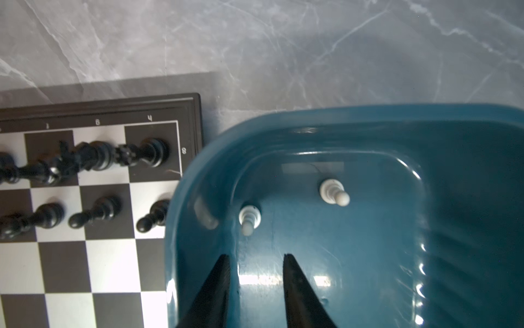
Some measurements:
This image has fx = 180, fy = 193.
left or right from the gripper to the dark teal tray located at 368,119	Right
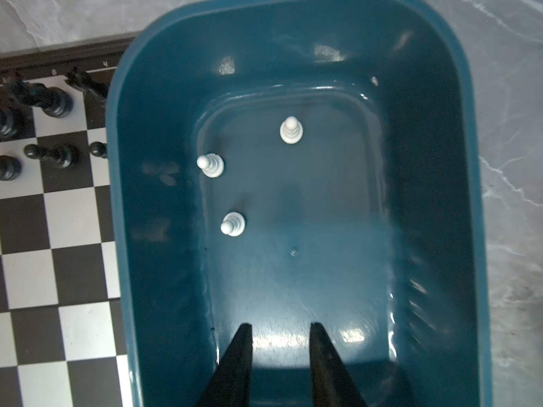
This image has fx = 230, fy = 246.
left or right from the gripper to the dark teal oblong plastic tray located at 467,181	Right
